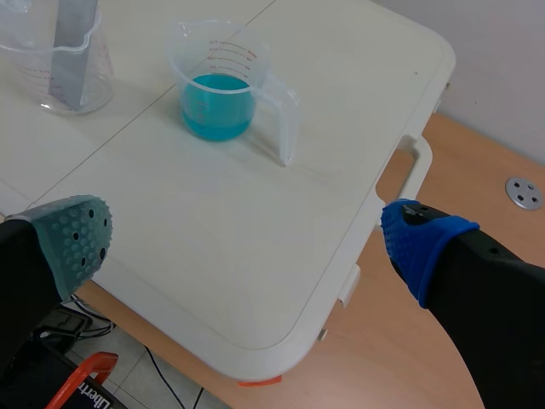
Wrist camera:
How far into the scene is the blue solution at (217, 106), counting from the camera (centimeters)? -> The blue solution at (217, 106) sits about 30.3 cm away.
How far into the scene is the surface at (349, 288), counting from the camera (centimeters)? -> The surface at (349, 288) sits about 31.0 cm away.
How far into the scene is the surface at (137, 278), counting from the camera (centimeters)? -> The surface at (137, 278) sits about 27.8 cm away.
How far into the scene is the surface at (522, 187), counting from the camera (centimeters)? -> The surface at (522, 187) sits about 71.1 cm away.
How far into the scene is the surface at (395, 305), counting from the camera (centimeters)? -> The surface at (395, 305) sits about 53.4 cm away.
